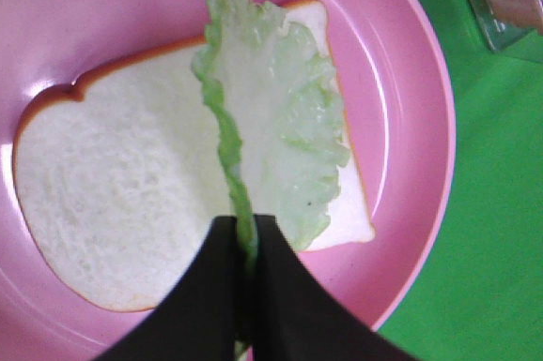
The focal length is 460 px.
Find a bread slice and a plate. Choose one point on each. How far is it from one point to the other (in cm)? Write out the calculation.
Bread slice: at (120, 183), depth ~ 16.9 cm
Plate: at (59, 0), depth ~ 16.7 cm
Offset in the image plane ~ 6.9 cm
Depth offset = 16.9 - 16.7 = 0.2 cm
Total distance = sqrt(offset in the image plane**2 + depth offset**2) = sqrt(6.9**2 + 0.2**2) = 6.9 cm
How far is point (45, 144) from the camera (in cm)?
16.4
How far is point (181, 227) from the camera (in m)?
0.177
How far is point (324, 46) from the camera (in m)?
0.183
